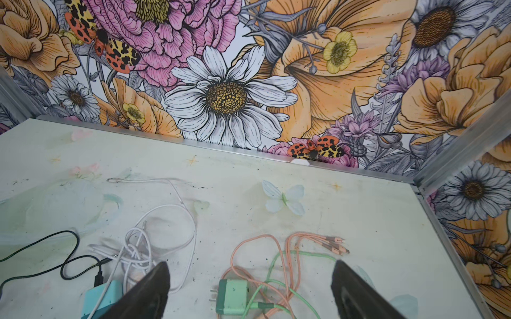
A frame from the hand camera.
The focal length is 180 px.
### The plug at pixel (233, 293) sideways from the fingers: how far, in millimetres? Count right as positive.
-27

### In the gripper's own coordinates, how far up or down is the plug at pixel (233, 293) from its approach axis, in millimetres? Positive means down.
+186

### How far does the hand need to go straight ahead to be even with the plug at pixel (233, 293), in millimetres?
96

